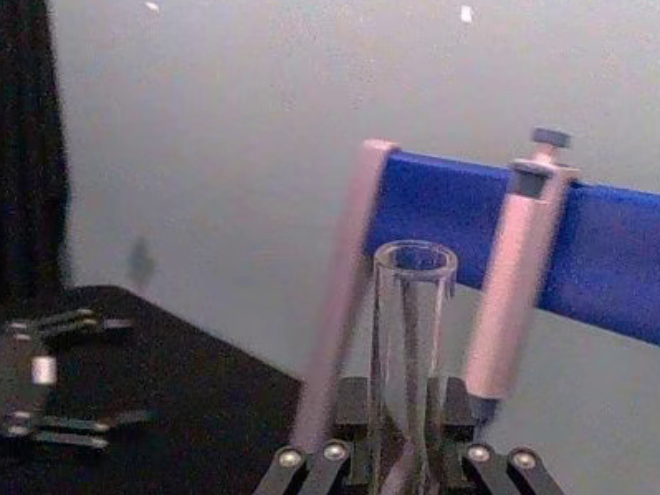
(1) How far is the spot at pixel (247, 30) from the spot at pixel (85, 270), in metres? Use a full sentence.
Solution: The spot at pixel (85, 270) lies at a distance from the spot at pixel (247, 30) of about 0.528 m.
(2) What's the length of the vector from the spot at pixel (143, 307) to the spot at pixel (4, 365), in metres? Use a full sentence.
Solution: Measured point to point, the spot at pixel (143, 307) and the spot at pixel (4, 365) are 0.467 m apart.
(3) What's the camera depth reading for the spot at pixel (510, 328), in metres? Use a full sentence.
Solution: Along the camera's viewing axis, the spot at pixel (510, 328) is 0.319 m out.
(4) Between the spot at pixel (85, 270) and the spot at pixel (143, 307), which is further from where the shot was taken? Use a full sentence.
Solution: Comparing the spot at pixel (85, 270) and the spot at pixel (143, 307), the more distant object is the spot at pixel (85, 270).
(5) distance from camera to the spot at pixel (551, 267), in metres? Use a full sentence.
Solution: The camera is separated from the spot at pixel (551, 267) by 0.329 m.
